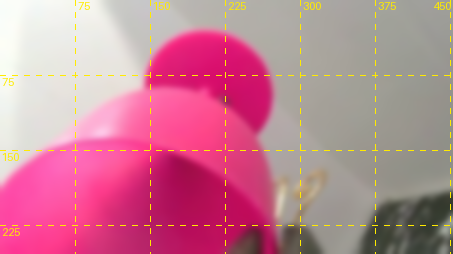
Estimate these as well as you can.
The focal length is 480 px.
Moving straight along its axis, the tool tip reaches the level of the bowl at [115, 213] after 19 mm.
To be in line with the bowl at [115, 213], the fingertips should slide 57 mm left.
